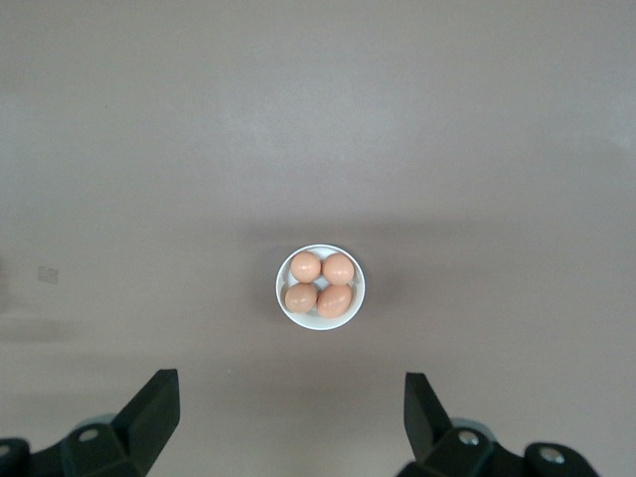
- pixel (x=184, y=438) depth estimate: 60.7cm
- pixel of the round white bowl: (x=320, y=286)
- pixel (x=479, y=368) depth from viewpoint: 58.2cm
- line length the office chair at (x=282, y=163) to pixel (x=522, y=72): no office chair in this image
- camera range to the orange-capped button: not in frame
